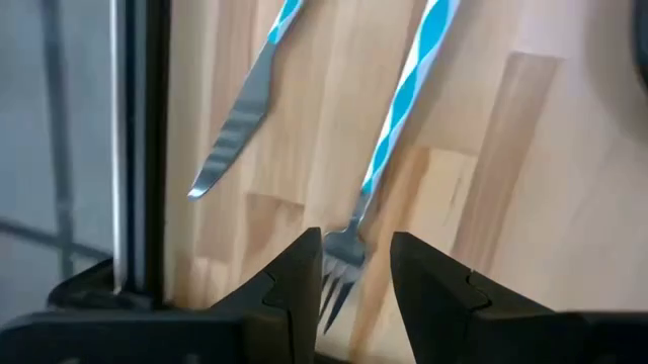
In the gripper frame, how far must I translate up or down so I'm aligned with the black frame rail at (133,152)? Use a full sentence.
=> In the gripper's frame, the black frame rail at (133,152) sits relative to its pointing line, up or down, at 0.005 metres up.
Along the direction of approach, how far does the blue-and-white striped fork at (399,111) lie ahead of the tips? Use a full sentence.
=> Measured along the approach axis, the fingertips are short of the blue-and-white striped fork at (399,111) by 0.072 metres.
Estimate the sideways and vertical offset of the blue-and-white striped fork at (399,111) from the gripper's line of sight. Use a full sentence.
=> You point straight at the blue-and-white striped fork at (399,111) after moving 0.026 metres to the right and 0.034 metres up.
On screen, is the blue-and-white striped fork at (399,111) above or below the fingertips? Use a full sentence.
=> The blue-and-white striped fork at (399,111) appears above the fingertips in the frame.
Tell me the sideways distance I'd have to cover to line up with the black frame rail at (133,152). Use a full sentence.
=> Seen from the wrist camera, the black frame rail at (133,152) is offset from the fingertips by 0.132 metres to the left.
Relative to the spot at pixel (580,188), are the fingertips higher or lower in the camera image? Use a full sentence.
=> In the camera image, the fingertips appear lower than the spot at pixel (580,188).
